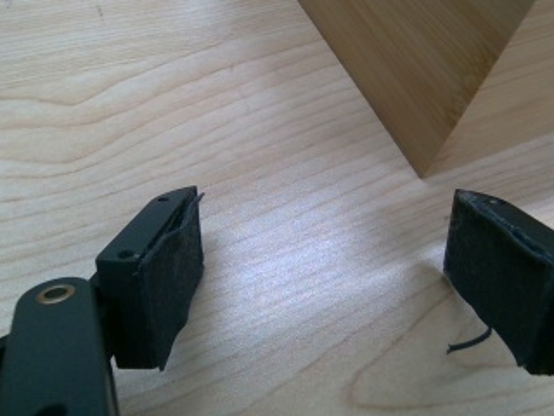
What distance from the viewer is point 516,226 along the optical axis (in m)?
0.071

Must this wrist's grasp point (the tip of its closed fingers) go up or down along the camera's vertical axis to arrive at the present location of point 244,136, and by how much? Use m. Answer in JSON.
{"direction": "up", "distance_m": 0.032}

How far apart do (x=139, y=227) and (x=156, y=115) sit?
0.069 meters

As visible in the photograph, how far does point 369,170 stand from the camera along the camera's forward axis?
0.121 m

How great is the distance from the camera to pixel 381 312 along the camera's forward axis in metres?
0.100

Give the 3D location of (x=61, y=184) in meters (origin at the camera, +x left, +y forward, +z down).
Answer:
(0.067, 0.118, -0.007)

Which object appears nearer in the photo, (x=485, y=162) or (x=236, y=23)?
(x=485, y=162)

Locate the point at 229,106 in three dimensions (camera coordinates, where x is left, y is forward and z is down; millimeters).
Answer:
(17, 133, -36)

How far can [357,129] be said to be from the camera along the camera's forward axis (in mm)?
129

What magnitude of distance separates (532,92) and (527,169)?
0.034 metres

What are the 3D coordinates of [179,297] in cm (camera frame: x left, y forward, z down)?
(2.0, 7.8, 1.8)

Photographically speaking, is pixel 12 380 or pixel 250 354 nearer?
pixel 12 380

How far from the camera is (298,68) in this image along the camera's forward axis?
0.142 metres

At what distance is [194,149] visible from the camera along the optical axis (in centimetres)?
12.5

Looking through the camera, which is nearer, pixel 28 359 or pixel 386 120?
pixel 28 359

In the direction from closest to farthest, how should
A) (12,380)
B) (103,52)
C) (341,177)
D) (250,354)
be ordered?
(12,380) < (250,354) < (341,177) < (103,52)

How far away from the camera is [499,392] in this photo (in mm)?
90

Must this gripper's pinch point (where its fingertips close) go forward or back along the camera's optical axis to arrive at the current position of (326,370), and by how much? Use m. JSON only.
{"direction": "back", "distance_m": 0.020}

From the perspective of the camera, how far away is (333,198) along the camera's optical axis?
11.6 centimetres

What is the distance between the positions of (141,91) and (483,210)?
117 millimetres

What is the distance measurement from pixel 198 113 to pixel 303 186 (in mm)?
46

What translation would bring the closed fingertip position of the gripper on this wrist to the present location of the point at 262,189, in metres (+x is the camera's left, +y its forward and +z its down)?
(0.017, 0.005, -0.013)

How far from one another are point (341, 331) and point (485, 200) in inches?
1.88

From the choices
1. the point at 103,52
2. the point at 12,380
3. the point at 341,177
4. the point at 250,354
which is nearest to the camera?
the point at 12,380

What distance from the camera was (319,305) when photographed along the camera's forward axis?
101 millimetres

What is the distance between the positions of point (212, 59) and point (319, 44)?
4.3cm

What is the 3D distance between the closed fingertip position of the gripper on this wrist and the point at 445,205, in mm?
41
